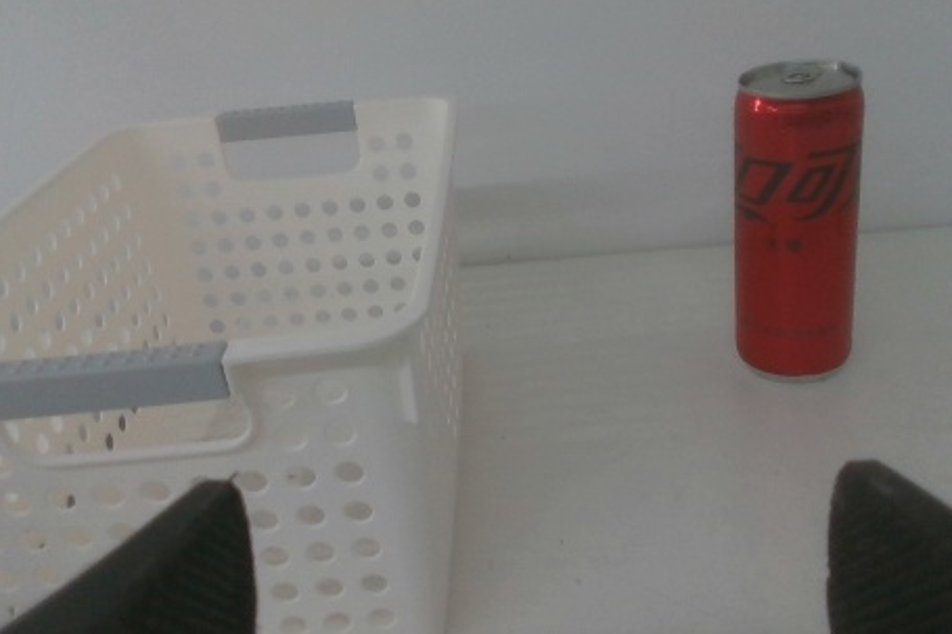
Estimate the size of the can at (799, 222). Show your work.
True span ≈ 14.8 cm
Edges: (799, 63), (799, 375)
Apparent span = 375 - 63 = 312 px
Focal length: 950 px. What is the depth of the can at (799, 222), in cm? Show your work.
Distance = focal length * true span / apparent span = 950 * 14.8 / 312 = 45.1 cm
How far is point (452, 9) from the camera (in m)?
0.572
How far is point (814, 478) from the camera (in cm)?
41.3
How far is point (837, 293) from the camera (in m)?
0.436
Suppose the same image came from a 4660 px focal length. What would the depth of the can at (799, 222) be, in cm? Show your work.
Distance = focal length * true span / apparent span = 4660 * 14.8 / 312 = 221.1 cm
